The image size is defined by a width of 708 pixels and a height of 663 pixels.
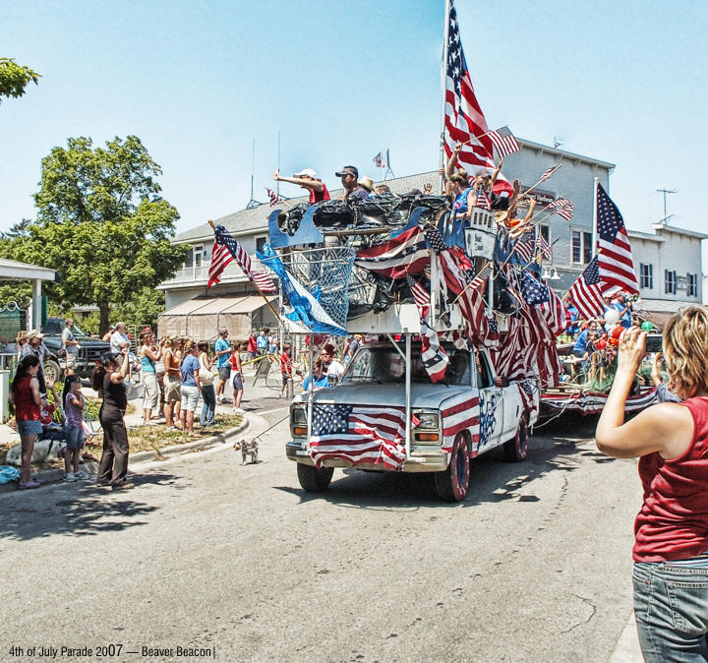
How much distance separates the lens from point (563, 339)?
17.2m

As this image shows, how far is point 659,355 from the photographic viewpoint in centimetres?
1048

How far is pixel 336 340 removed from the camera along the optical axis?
1433 centimetres

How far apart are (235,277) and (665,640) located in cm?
3874

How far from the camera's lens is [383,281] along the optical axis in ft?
26.7

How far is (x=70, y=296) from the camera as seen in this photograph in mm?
33281

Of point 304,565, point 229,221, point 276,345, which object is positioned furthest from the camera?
point 229,221

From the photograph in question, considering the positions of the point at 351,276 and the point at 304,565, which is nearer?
the point at 304,565

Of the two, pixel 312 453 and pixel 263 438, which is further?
pixel 263 438

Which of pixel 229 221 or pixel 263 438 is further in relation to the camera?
pixel 229 221

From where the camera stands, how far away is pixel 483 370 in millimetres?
9516

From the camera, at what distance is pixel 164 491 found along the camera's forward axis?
8852 millimetres

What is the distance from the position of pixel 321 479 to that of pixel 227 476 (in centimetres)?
184

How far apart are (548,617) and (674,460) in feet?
8.94

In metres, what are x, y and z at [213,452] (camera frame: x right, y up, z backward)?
(-2.40, -2.08, -11.77)

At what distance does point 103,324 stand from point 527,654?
33088 millimetres

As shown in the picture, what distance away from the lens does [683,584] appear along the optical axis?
100 inches

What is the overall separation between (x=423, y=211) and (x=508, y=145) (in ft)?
14.5

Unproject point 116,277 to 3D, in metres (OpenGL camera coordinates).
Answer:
(-11.23, 2.53, -32.50)

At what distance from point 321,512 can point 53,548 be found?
276 cm

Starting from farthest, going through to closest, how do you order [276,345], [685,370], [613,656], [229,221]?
[229,221] > [276,345] > [613,656] > [685,370]

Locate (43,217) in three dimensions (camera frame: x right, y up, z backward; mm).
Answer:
(-14926, 5464, -33062)

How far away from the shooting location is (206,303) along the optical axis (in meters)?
40.9
